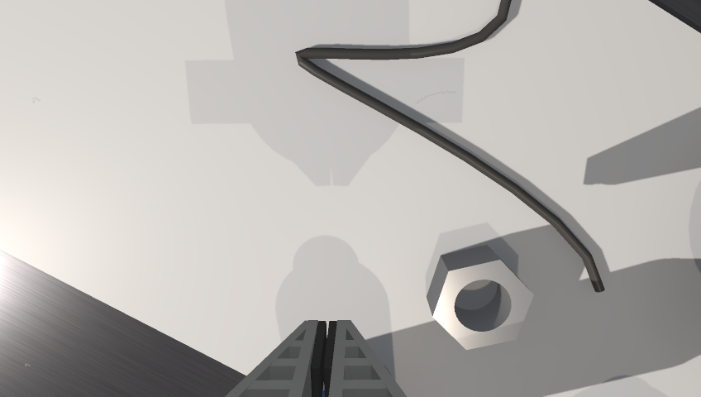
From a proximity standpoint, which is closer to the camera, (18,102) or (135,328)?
(18,102)

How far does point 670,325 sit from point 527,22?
16.0 cm

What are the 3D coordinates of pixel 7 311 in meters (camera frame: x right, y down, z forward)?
(-0.178, 0.059, 0.218)

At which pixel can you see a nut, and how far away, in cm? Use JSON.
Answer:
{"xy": [487, 318], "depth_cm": 19.4}

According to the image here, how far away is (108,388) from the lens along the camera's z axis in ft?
0.738

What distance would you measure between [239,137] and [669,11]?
0.630 ft

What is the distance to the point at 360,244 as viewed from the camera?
0.200 metres

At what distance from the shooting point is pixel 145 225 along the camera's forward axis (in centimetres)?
20.2

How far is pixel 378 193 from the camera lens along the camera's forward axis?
0.195 metres

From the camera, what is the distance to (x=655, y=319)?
202 millimetres

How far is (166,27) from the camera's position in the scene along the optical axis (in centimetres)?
18.3

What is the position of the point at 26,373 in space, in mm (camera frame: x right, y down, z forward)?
(-174, 94, 225)

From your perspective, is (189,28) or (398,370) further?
(398,370)

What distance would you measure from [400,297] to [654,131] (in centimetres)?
13.5

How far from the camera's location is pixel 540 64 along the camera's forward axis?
0.591ft

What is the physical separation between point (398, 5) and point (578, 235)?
132mm

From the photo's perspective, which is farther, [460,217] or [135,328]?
[135,328]

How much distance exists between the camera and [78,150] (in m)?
0.196
